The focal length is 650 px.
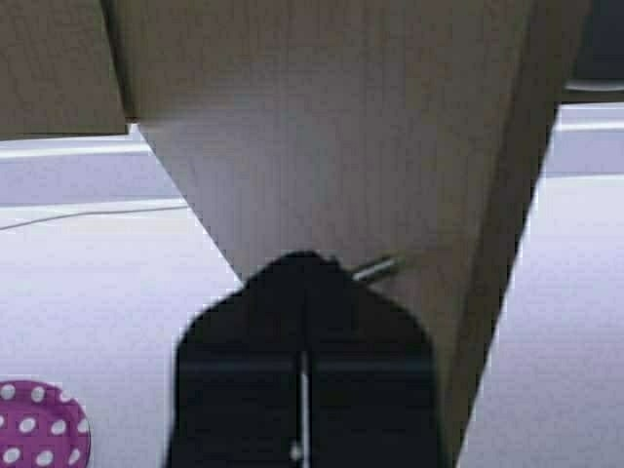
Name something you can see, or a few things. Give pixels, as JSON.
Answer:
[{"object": "steel handle", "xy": [374, 268]}]

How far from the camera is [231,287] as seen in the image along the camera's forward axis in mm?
838

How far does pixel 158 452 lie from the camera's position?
2.170 ft

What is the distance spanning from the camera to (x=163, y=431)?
2.229 feet
